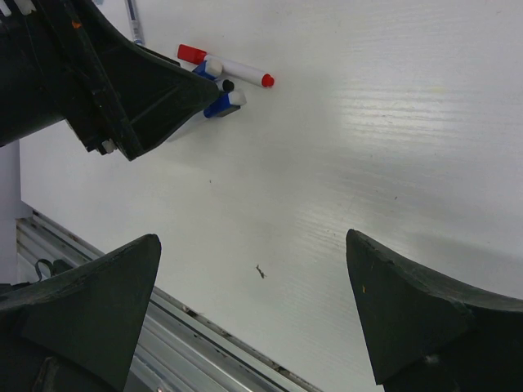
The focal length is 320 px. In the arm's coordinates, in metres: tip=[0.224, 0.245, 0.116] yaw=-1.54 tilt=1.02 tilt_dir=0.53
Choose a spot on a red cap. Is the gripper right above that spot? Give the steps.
Red cap: at (188, 53)
Where the gripper would land: (338, 222)
Error right in the image ≈ -0.128 m
Error up in the image ≈ 0.142 m
Image right, in the arm's axes = (cos(yaw), sin(yaw)) = (cos(-1.54), sin(-1.54)) = (0.031, -1.000)
Image up, in the arm's axes = (-sin(yaw), cos(yaw)) = (1.000, 0.031)
Move = error right × image right + error up × image up = -0.128 × (0.031, -1.000) + 0.142 × (1.000, 0.031) = (0.138, 0.132) m
Target = tip + move = (0.224, 0.245) + (0.138, 0.132) = (0.362, 0.377) m
Length of the move = √(0.138² + 0.132²) = 0.191 m
Lined up (within 0.02 m)? 0.191 ≥ 0.02, so no
